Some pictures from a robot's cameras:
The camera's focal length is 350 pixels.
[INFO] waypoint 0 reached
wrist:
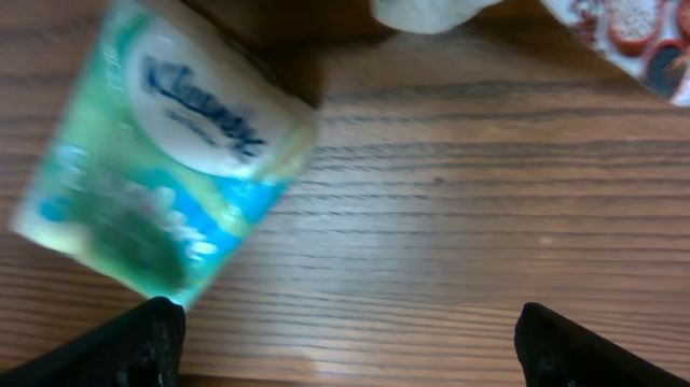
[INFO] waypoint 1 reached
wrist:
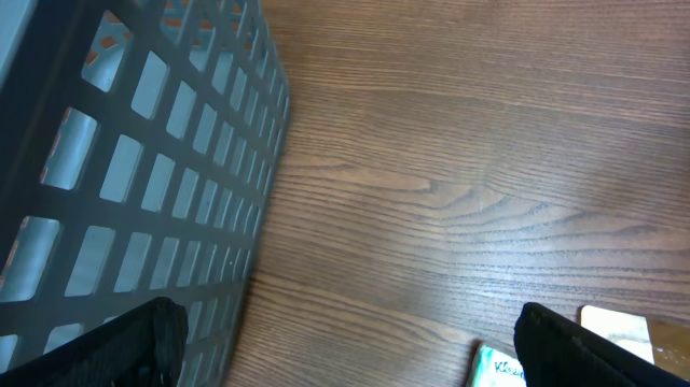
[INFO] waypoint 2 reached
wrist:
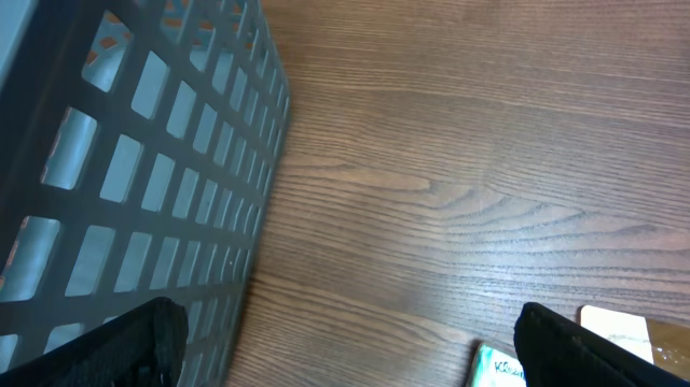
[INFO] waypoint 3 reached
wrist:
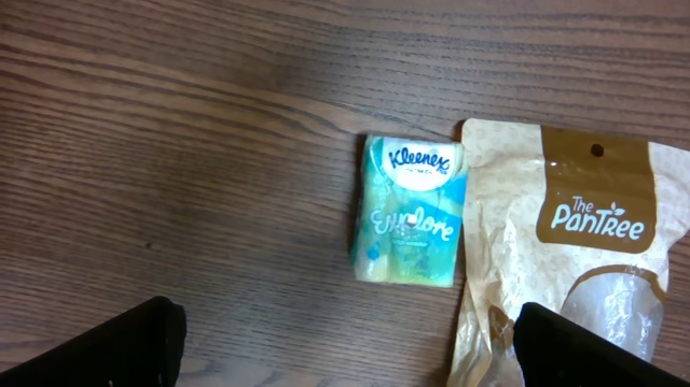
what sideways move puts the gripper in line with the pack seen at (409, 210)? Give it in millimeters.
32 mm to the right

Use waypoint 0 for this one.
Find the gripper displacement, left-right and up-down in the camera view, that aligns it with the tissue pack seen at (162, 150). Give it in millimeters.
42 mm to the left / 46 mm up

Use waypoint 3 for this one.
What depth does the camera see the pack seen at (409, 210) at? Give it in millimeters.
172 mm

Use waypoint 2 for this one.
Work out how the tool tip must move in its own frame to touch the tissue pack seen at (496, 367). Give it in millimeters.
114 mm to the right / 160 mm down / 107 mm forward

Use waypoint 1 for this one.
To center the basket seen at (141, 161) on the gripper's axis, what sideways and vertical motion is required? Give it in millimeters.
90 mm to the left / 17 mm up

